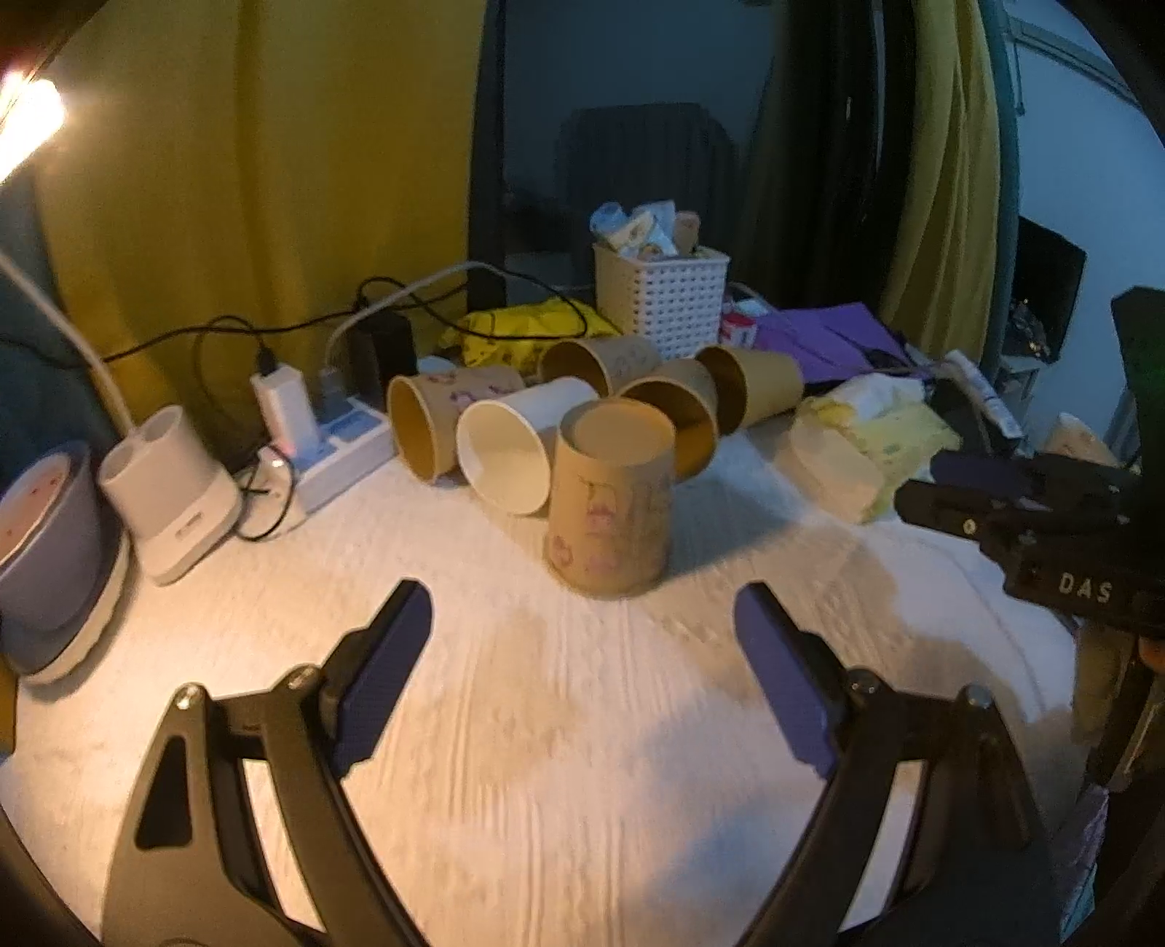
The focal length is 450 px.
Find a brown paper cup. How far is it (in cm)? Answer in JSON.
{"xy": [609, 537], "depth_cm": 20.3}
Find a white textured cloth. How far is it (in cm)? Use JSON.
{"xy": [580, 771], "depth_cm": 15.3}
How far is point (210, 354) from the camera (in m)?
0.238
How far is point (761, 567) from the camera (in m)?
0.243
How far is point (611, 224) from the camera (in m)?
0.374
